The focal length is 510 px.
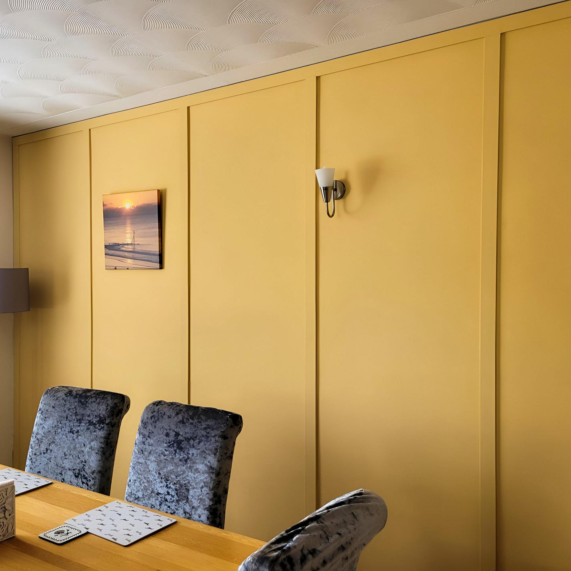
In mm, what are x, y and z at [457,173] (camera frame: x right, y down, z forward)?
(745, -485, 2219)

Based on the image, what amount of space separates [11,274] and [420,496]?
284 cm

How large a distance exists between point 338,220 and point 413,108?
2.01 feet

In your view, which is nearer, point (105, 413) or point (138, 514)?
point (138, 514)

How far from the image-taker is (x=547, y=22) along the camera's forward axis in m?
2.02

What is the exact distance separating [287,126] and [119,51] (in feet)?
2.88

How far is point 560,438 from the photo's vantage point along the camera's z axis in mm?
2021

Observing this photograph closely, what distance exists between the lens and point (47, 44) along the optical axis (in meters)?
2.34

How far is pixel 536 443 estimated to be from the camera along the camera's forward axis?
206cm

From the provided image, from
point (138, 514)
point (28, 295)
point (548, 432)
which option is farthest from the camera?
point (28, 295)

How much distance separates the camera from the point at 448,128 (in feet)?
7.33

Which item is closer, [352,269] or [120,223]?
[352,269]

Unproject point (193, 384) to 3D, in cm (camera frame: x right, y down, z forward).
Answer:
(-55, 59, 303)

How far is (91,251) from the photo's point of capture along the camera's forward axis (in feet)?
11.5

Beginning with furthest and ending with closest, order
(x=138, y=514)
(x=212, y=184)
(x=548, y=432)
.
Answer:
(x=212, y=184) → (x=548, y=432) → (x=138, y=514)

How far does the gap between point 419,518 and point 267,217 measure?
5.36 feet

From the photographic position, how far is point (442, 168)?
7.39ft

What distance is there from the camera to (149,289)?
320cm

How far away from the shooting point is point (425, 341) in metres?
2.29

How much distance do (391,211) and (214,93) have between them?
1281 mm

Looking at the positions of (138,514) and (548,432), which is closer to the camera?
(138,514)

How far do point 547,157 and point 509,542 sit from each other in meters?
1.58

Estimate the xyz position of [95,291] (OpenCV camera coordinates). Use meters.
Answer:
(-1.29, 0.04, 3.46)
